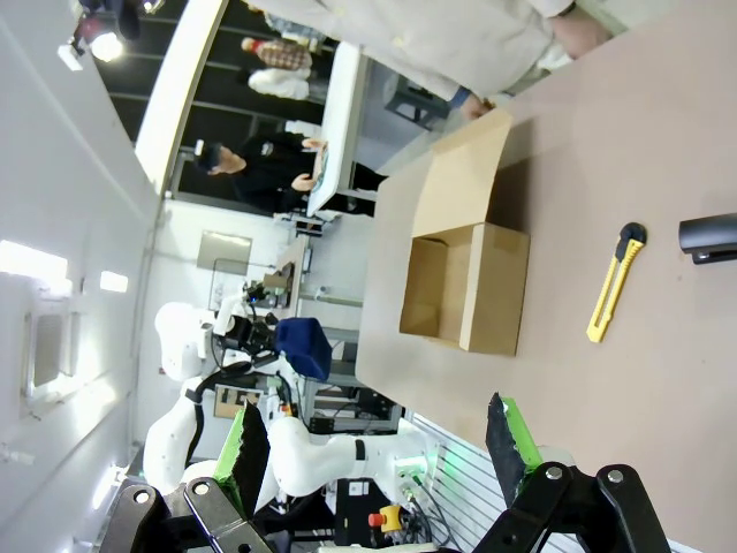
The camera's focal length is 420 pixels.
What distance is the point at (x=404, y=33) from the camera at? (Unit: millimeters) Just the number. 645
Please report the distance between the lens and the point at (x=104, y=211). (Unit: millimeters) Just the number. 3409
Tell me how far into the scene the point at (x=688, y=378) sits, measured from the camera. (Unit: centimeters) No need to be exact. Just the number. 32
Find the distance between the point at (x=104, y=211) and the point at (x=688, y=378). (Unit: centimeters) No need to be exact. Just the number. 426
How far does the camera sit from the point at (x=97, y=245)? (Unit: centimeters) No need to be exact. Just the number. 337
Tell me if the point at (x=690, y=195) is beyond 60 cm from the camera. no
